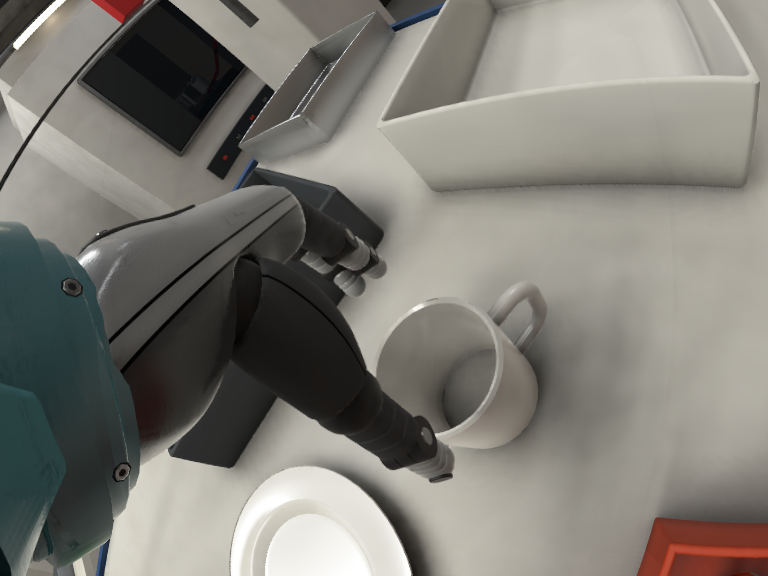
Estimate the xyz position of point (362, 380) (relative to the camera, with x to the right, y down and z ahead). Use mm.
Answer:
(-6, 26, 101)

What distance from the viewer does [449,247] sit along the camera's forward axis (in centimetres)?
35.7

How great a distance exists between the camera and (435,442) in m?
0.127

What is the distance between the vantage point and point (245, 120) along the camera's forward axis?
3078mm

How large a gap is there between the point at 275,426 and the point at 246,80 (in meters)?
3.647

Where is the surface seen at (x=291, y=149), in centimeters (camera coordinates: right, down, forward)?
(-18.8, -28.1, 69.5)

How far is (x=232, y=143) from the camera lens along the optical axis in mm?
3020

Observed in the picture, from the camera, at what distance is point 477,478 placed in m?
0.241

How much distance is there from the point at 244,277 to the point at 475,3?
0.615 meters

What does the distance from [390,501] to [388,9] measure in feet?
17.265

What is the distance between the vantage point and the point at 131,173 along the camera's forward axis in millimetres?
2403

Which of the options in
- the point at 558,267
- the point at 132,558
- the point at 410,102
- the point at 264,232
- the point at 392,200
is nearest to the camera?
the point at 264,232

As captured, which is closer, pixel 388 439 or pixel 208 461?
pixel 388 439

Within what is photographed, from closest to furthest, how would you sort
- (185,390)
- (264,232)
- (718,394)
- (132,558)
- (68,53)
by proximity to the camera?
(185,390) < (264,232) < (718,394) < (132,558) < (68,53)

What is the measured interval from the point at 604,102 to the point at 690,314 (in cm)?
16.0

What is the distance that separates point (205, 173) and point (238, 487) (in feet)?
10.337

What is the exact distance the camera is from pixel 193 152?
2.786 metres

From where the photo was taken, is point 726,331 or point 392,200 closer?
point 726,331

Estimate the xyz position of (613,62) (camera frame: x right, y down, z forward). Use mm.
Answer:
(267, -262, 313)

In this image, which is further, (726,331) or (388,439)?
(726,331)

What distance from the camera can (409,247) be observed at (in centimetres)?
39.0

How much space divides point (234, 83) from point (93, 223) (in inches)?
116.04

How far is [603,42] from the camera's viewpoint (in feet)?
1.096
